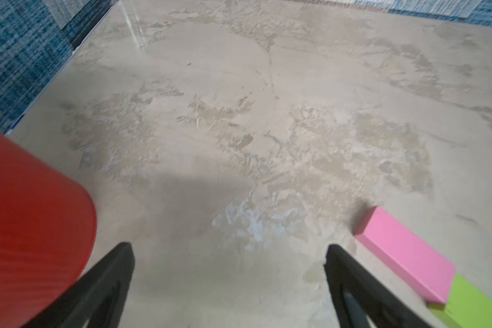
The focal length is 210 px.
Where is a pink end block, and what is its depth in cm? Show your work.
Position in the image: (420, 265)
Endpoints: (394, 272), (421, 239)
Size in pixels = √((421 - 394)² + (272 - 239)²) = 43 px
True size ≈ 3.0 cm
Depth = focal length · true size / size in pixels = 210 · 3.0 / 43 = 14.7 cm
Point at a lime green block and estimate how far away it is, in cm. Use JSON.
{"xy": [470, 311], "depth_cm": 13.5}
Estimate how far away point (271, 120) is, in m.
0.223
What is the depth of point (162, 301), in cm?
14.3
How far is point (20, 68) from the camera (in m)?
0.261
